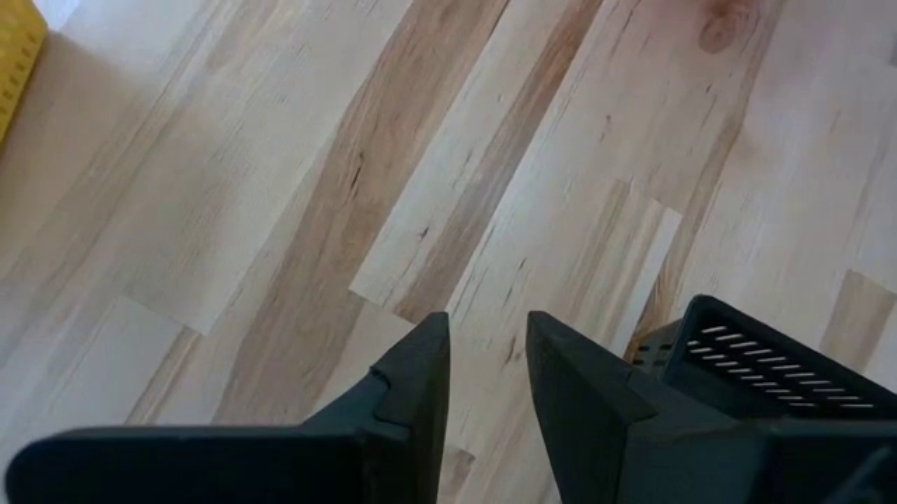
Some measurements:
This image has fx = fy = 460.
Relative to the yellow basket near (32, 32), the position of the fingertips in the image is lower.
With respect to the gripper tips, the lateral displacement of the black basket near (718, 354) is 109 mm to the right.
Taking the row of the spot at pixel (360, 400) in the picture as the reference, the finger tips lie above it.
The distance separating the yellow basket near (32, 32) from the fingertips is 247 mm.
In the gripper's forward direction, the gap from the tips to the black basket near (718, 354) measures 79 mm.
